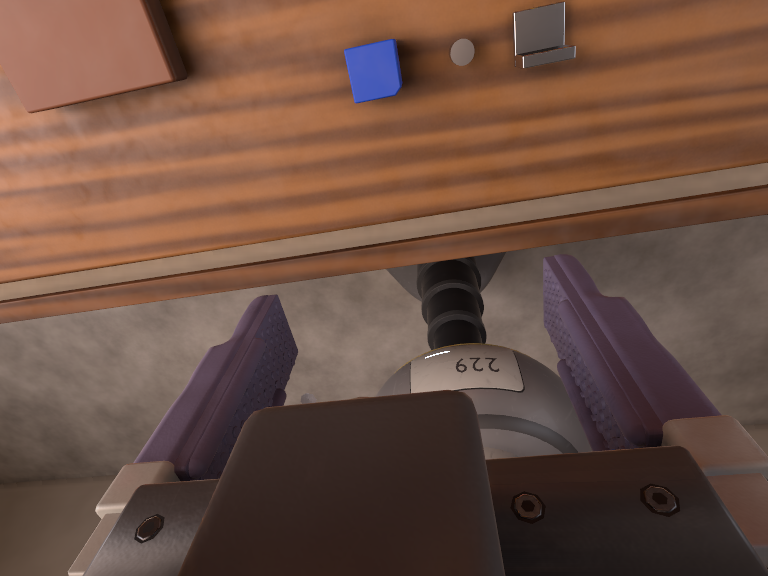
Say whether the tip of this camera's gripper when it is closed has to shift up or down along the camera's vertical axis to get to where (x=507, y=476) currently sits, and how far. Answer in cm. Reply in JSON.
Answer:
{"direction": "down", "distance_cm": 2.2}

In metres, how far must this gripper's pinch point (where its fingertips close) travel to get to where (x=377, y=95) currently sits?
0.34

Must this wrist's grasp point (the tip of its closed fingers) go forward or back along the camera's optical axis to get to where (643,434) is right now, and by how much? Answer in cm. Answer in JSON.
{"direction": "back", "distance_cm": 7.7}

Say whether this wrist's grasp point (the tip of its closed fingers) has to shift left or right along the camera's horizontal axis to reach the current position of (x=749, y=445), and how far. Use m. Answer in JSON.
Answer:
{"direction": "right", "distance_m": 0.052}

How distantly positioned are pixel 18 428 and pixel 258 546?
3.07 metres

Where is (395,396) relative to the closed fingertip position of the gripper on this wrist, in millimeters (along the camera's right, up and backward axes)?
(-8, -7, 102)

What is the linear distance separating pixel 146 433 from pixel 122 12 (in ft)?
7.64

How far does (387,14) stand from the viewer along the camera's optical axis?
43.8 cm

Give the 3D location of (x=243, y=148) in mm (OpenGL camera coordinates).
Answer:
(-171, 170, -515)

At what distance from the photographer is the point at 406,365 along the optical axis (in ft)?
2.04

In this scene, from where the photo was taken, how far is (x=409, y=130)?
19.44 inches

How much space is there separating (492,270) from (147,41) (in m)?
1.11

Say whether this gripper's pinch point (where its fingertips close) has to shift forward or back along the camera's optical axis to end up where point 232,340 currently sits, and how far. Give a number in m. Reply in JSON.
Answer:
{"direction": "back", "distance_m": 0.024}

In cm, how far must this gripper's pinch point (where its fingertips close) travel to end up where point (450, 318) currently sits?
71.4

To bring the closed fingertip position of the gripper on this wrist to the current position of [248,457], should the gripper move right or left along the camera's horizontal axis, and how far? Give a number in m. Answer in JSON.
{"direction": "left", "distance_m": 0.026}

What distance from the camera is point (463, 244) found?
54.8 cm

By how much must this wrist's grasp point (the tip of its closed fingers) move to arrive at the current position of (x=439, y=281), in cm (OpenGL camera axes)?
(11.7, 2.2, -81.0)

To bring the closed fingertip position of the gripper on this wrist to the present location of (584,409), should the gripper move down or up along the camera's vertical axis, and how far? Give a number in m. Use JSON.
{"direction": "down", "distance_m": 0.025}

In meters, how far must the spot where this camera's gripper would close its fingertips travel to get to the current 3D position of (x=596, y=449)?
0.07

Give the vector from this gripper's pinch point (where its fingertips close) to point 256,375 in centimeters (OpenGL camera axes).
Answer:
(-4.9, -2.0, 2.6)
